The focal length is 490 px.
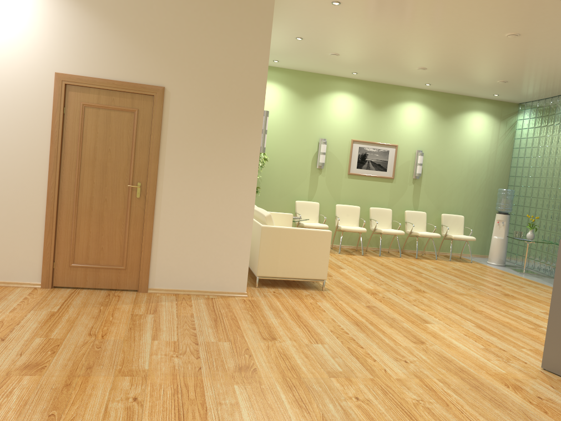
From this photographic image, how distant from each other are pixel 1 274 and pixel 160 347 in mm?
2201

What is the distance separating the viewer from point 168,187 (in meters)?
5.08

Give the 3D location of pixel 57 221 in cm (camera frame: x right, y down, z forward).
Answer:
(-221, 10, 489)

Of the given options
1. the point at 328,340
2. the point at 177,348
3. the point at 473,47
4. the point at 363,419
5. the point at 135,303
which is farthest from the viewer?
the point at 473,47

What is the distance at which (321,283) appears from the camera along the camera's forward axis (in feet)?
21.1

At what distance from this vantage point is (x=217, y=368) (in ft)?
11.2

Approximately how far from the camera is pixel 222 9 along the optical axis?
16.5ft

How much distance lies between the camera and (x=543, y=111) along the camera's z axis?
9.69 metres

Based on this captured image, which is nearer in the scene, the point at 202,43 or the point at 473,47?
the point at 202,43

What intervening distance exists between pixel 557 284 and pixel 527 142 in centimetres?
704

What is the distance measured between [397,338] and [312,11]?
12.8 feet

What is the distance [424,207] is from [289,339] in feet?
22.5

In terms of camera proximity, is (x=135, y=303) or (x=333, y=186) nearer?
(x=135, y=303)

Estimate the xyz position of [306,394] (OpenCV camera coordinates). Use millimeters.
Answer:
(162, 1171, 3128)

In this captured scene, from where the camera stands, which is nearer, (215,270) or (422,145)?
(215,270)

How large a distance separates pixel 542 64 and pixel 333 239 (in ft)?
14.9

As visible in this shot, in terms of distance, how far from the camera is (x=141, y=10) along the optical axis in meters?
4.85

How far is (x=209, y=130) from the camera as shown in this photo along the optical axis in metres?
5.11

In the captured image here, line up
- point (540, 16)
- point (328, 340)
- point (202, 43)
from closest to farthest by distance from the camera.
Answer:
point (328, 340), point (202, 43), point (540, 16)

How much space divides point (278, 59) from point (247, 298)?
193 inches

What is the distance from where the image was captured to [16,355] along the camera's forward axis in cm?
327

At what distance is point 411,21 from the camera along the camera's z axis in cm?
594

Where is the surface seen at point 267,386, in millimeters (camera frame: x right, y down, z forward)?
(-83, 1141, 3184)
